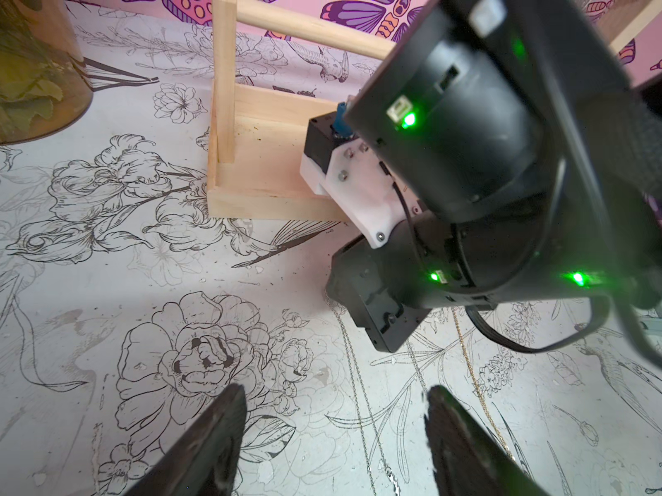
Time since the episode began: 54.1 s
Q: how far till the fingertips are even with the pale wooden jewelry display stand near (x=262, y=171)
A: ~252 mm
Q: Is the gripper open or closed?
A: The gripper is open, with a gap between its two fingers.
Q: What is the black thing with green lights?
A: It is a robot arm.
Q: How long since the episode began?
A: It has been 54.1 seconds since the episode began.
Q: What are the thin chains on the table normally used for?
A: They are normally worn as jewelry, such as necklaces.
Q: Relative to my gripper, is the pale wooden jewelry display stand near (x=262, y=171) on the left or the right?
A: Left
